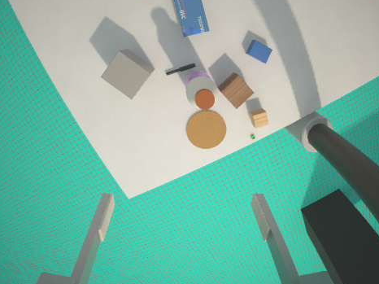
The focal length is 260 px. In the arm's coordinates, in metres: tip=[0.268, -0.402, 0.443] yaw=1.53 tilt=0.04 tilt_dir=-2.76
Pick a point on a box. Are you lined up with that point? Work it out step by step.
Box: pixel (128, 72)
Going straight down, the gripper lands at: (181, 83)
Error right in the image ≈ -0.095 m
Error up in the image ≈ 0.034 m
Image right, in the arm's axes = (cos(yaw), sin(yaw)) = (cos(1.53), sin(1.53)) = (0.041, 0.999)
Image up, in the arm's axes = (-sin(yaw), cos(yaw)) = (-0.999, 0.041)
Move = error right × image right + error up × image up = -0.095 × (0.041, 0.999) + 0.034 × (-0.999, 0.041) = (-0.038, -0.094) m
Goal = tip + move = (0.268, -0.402) + (-0.038, -0.094) = (0.230, -0.496) m
Length of the move = √((-0.038)² + (-0.094)²) = 0.101 m
Lined up (within 0.02 m)? 0.101 ≥ 0.02, so no
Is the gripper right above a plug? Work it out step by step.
Plug: pixel (181, 69)
Going straight down, the gripper lands at: (181, 83)
Error right in the image ≈ 0.001 m
Error up in the image ≈ 0.031 m
Image right, in the arm's axes = (cos(yaw), sin(yaw)) = (cos(1.53), sin(1.53)) = (0.041, 0.999)
Image up, in the arm's axes = (-sin(yaw), cos(yaw)) = (-0.999, 0.041)
Move = error right × image right + error up × image up = 0.001 × (0.041, 0.999) + 0.031 × (-0.999, 0.041) = (-0.031, 0.002) m
Goal = tip + move = (0.268, -0.402) + (-0.031, 0.002) = (0.237, -0.400) m
Length of the move = √((-0.031)² + 0.002²) = 0.031 m
Lined up (within 0.02 m)? 0.031 ≥ 0.02, so no
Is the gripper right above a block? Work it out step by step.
Block: pixel (235, 90)
Going straight down, the gripper lands at: (181, 83)
Error right in the image ≈ 0.105 m
Error up in the image ≈ -0.002 m
Image right, in the arm's axes = (cos(yaw), sin(yaw)) = (cos(1.53), sin(1.53)) = (0.041, 0.999)
Image up, in the arm's axes = (-sin(yaw), cos(yaw)) = (-0.999, 0.041)
Move = error right × image right + error up × image up = 0.105 × (0.041, 0.999) + (-0.002) × (-0.999, 0.041) = (0.006, 0.105) m
Goal = tip + move = (0.268, -0.402) + (0.006, 0.105) = (0.274, -0.297) m
Length of the move = √(0.006² + 0.105²) = 0.105 m
Lined up (within 0.02 m)? 0.105 ≥ 0.02, so no
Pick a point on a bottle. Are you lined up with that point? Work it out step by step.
Bottle: pixel (201, 88)
Going straight down, the gripper lands at: (181, 83)
Error right in the image ≈ 0.030 m
Error up in the image ≈ 0.015 m
Image right, in the arm's axes = (cos(yaw), sin(yaw)) = (cos(1.53), sin(1.53)) = (0.041, 0.999)
Image up, in the arm's axes = (-sin(yaw), cos(yaw)) = (-0.999, 0.041)
Move = error right × image right + error up × image up = 0.030 × (0.041, 0.999) + 0.015 × (-0.999, 0.041) = (-0.014, 0.031) m
Goal = tip + move = (0.268, -0.402) + (-0.014, 0.031) = (0.254, -0.371) m
Length of the move = √((-0.014)² + 0.031²) = 0.034 m
Lined up (within 0.02 m)? 0.034 ≥ 0.02, so no
